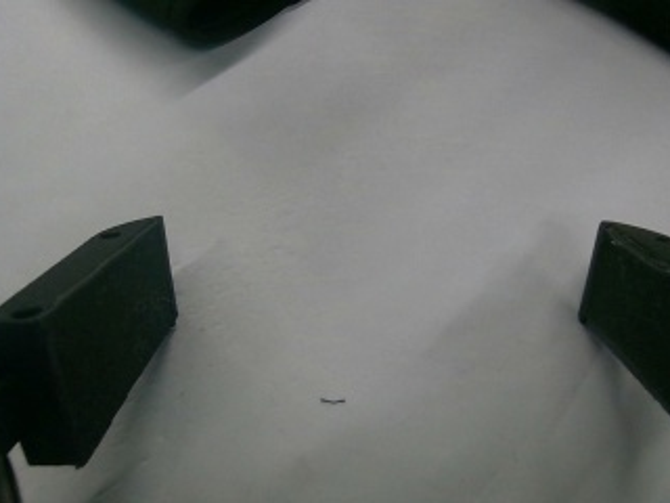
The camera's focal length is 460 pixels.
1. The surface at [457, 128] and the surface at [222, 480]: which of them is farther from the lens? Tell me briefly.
Looks like the surface at [457, 128].
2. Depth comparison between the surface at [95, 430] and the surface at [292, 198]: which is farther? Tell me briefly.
Farther: the surface at [292, 198]
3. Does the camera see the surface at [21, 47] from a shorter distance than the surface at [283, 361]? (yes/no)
No.
